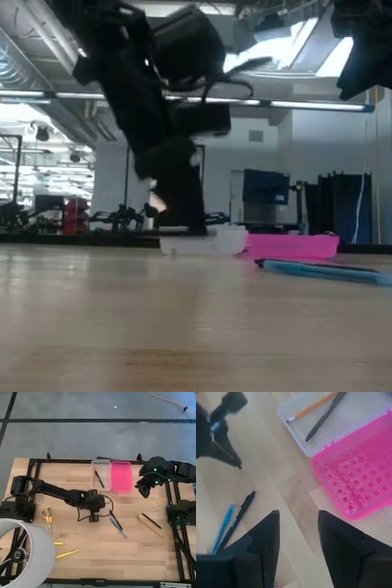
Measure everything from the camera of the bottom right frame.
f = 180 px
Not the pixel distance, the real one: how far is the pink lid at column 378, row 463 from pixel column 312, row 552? That's roughly 0.201 meters.
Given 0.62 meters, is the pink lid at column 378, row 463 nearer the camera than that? Yes
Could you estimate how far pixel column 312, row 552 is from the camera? Approximately 0.308 meters.
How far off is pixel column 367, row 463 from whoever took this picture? 0.335 meters from the camera.
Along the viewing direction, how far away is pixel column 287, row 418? The depth is 0.388 meters.
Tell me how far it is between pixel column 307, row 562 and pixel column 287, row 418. approx 0.298 meters
